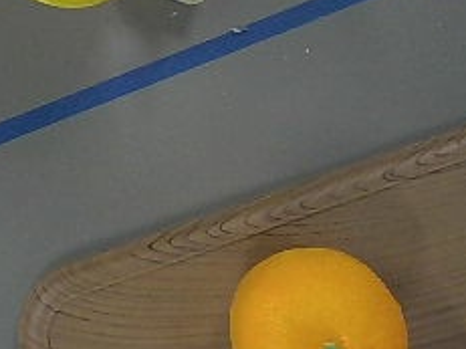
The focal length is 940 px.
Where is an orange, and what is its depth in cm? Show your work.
Location: (317, 325)
Endpoints: (230, 337), (406, 337)
Size in the image = 406 - 230 = 176 px
True size ~ 7.2 cm
Depth = focal length * true size / size in the image = 940 * 7.2 / 176 = 38.5 cm
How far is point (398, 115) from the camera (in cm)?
45.7
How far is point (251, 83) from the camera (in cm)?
45.7
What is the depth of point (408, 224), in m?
0.436
